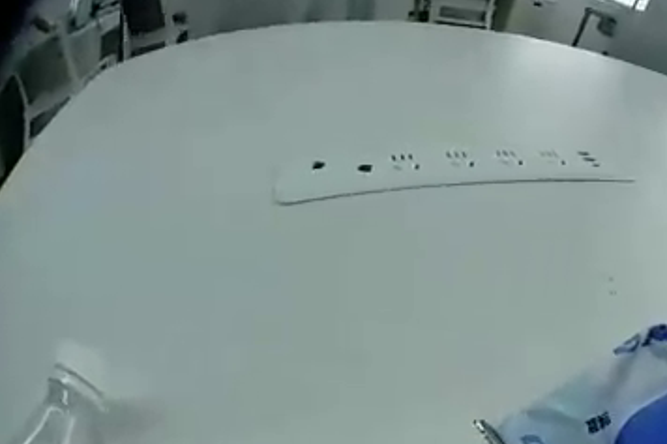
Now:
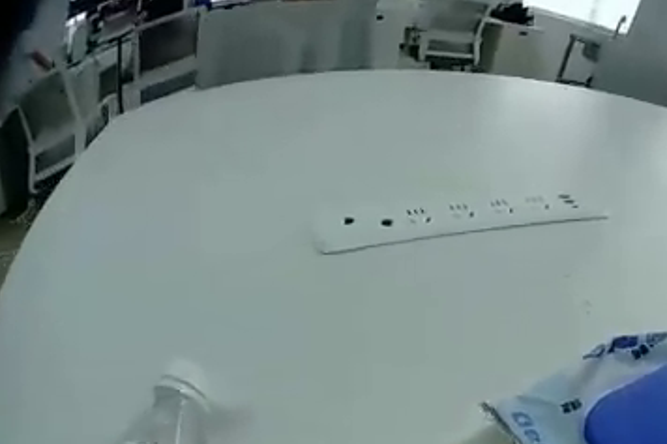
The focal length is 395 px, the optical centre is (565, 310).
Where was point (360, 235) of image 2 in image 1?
[331, 182]
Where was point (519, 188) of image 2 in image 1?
[531, 141]
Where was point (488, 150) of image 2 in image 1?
[496, 101]
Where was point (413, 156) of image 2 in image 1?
[408, 101]
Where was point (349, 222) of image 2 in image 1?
[319, 166]
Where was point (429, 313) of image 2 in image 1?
[407, 284]
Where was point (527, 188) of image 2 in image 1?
[540, 142]
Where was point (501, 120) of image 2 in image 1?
[512, 74]
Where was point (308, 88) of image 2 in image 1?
[302, 37]
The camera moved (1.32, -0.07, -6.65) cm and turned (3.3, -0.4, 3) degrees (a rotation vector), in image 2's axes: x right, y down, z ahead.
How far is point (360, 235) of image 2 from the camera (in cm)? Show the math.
Same point in image 1: (331, 182)
Lens distortion: too large to triangulate
Depth ≈ 27.8 cm
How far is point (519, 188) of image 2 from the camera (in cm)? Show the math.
Same point in image 1: (531, 141)
Lens distortion: too large to triangulate
Depth ≈ 40.6 cm
